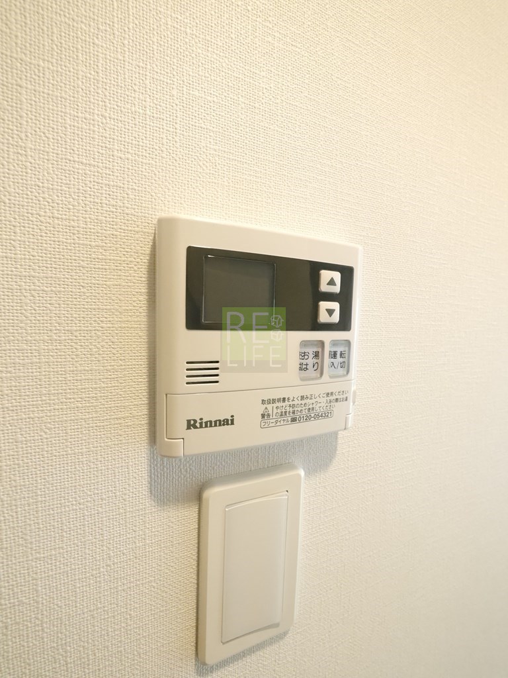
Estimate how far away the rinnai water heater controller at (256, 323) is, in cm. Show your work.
Edge pixels: (211, 221), (211, 453)
Real size ≈ 13.7 cm
Size in the image = 453 − 221 = 232 px
Focal length ≈ 270 px
Distance = focal length × real size ÷ size in the image = 270 × 13.7 ÷ 232 = 15.9 cm
